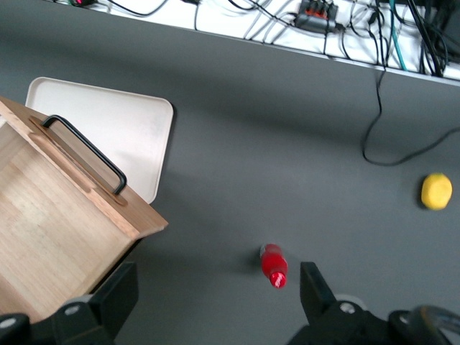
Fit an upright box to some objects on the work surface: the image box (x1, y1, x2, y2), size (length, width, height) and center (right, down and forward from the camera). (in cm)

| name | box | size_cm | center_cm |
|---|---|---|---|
| red bottle | [260, 244, 288, 289] | [4.5, 3.9, 19.1] | [8.8, 18.2, 57.1] |

